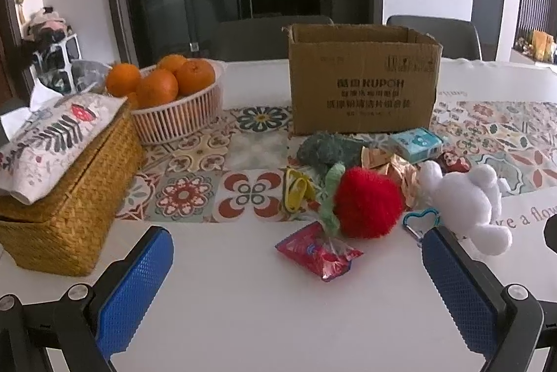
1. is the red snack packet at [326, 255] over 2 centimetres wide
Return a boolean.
true
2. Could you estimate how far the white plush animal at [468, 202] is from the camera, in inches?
about 11.2 inches
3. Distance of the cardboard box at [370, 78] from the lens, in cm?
about 43.2 centimetres
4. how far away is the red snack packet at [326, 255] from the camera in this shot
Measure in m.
about 0.266 metres
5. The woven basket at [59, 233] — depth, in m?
about 0.228 metres
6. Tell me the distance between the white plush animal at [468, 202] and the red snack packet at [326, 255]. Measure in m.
about 0.163 metres
